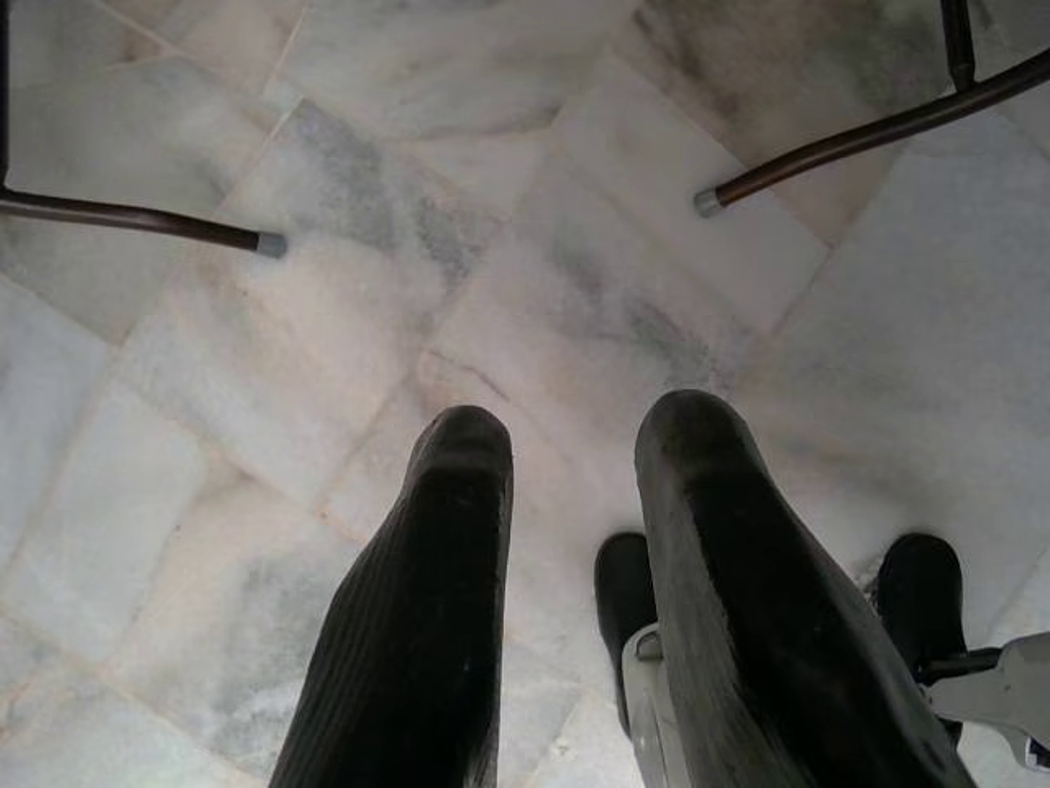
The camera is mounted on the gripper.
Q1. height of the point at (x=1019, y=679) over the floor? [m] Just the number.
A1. 0.179

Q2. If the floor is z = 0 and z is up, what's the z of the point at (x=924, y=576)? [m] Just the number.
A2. 0.018

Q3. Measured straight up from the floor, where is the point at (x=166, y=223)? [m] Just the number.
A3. 0.082

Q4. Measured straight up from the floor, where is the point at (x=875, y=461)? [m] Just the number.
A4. 0.000

